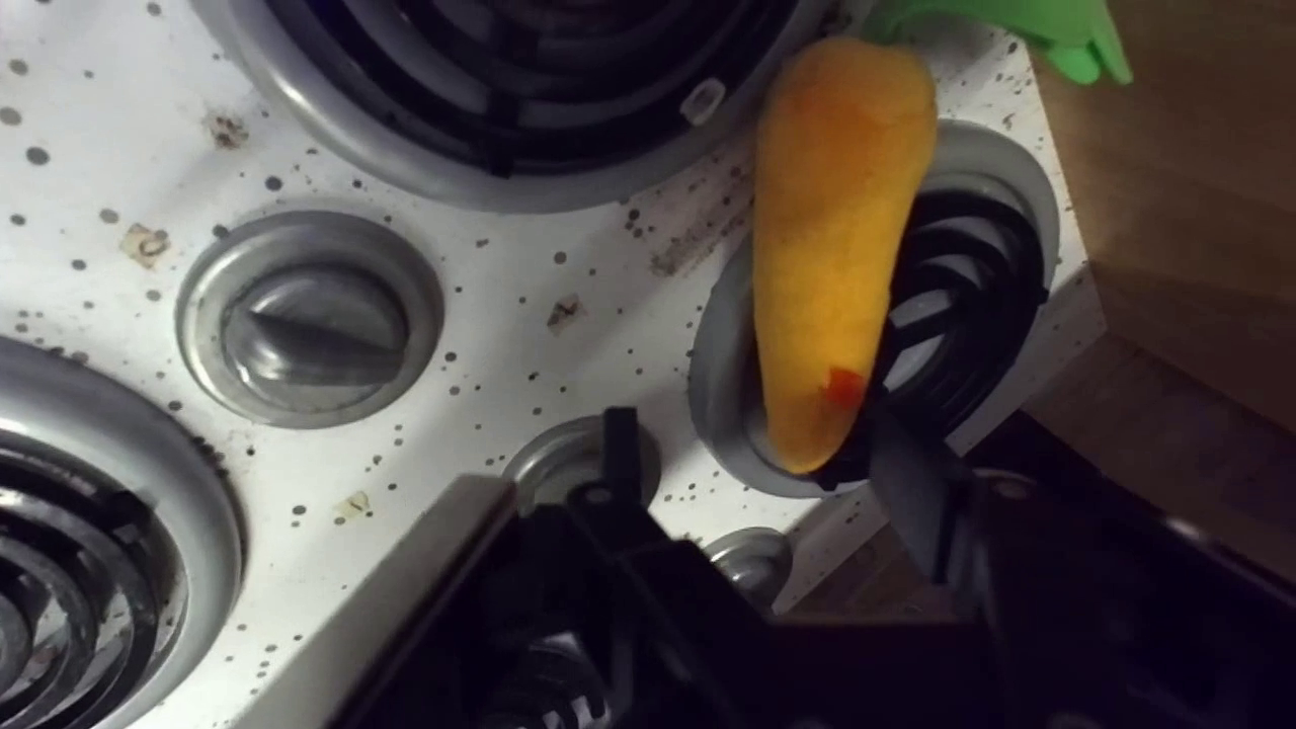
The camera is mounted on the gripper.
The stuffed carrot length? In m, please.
around 0.097 metres
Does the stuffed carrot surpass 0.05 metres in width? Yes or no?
no
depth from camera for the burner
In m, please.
around 0.232 metres
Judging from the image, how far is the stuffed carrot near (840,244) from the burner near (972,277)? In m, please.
around 0.090 metres
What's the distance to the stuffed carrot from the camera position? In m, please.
around 0.164 metres
